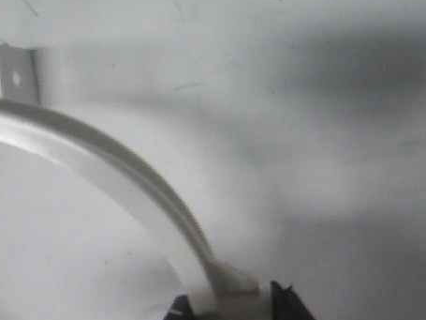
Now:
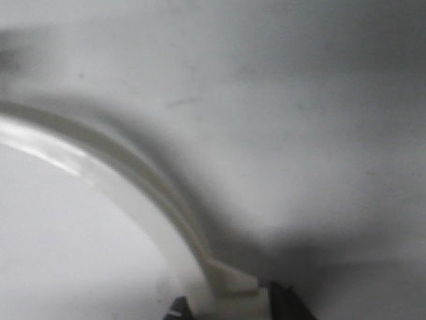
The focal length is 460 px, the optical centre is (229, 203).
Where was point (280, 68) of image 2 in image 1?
[259, 62]
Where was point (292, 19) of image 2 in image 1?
[268, 27]
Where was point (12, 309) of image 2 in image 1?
[51, 246]
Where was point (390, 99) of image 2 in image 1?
[338, 87]
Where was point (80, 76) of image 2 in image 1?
[113, 66]
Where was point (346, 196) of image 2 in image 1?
[307, 159]
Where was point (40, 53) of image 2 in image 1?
[84, 49]
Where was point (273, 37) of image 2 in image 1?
[255, 40]
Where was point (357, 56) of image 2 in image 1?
[314, 55]
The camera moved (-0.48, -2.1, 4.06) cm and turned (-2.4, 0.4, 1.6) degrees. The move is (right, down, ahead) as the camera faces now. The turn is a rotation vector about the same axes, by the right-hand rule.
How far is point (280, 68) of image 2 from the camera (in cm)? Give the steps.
Same point in image 1: (259, 62)
Lens distortion: small
With the camera's turn undone = (259, 62) rotated by (2.4, -0.4, -1.6) degrees = (252, 40)
Shift in x = 252 - 280 = -28 px
Pixels from centre = 252 - 229 = 23 px
Depth = (focal length * move right - pixels from centre * move ahead) / shift = (460 * (-0.48) - 23 * 4.06) / (-28) = (-220.8 - 93.38) / (-28) = -314.18 / (-28) = 11.2 cm
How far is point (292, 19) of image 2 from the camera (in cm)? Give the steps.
Same point in image 1: (268, 27)
Lens distortion: small
With the camera's turn undone = (268, 27) rotated by (2.4, -0.4, -1.6) degrees = (260, 4)
Shift in x = 260 - 292 = -32 px
Pixels from centre = 260 - 229 = 31 px
Depth = (focal length * move right - pixels from centre * move ahead) / shift = (460 * (-0.48) - 31 * 4.06) / (-32) = (-220.8 - 125.86) / (-32) = -346.66 / (-32) = 10.8 cm
